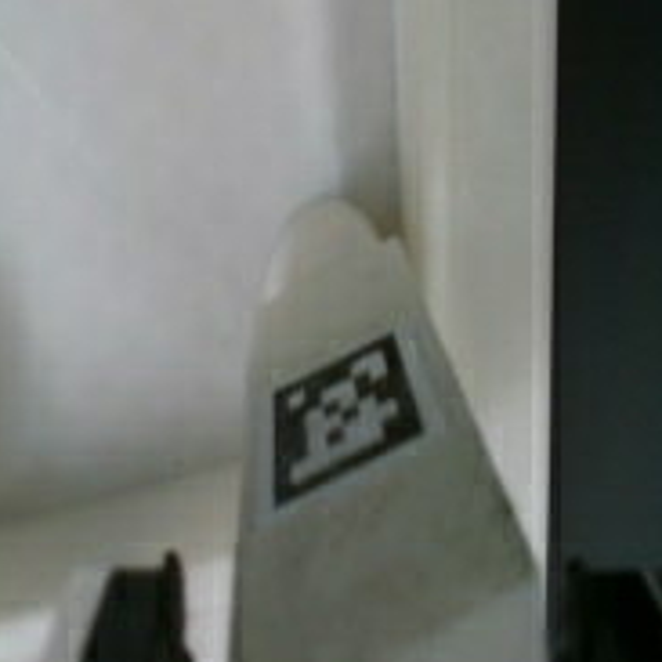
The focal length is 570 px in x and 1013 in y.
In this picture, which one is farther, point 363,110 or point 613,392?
point 613,392

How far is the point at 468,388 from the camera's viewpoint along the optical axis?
12.2cm

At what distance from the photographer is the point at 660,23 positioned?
0.454 ft

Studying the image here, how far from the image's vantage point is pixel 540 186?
0.372 feet

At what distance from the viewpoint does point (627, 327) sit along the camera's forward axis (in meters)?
0.15

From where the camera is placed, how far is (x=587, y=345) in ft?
0.51

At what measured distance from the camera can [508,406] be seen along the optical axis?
123mm

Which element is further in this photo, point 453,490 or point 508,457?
point 508,457

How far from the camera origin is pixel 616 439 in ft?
0.53

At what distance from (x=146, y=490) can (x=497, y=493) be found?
0.341 ft

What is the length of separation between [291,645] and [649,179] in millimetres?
127

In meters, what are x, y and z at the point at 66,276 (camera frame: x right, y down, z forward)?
(-0.062, -0.007, 0.134)

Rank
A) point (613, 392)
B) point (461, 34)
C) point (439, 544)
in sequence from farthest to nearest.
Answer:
1. point (613, 392)
2. point (461, 34)
3. point (439, 544)

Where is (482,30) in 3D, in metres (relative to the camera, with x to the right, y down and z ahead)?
(0.029, -0.032, 0.107)

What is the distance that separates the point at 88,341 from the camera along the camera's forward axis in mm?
138

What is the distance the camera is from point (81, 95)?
0.415ft

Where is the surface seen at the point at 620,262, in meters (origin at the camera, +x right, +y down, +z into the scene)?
(0.076, -0.010, 0.150)

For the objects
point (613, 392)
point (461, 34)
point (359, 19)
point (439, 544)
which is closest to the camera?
point (439, 544)

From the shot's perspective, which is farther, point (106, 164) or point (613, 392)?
point (613, 392)

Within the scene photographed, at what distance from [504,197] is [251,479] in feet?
0.20
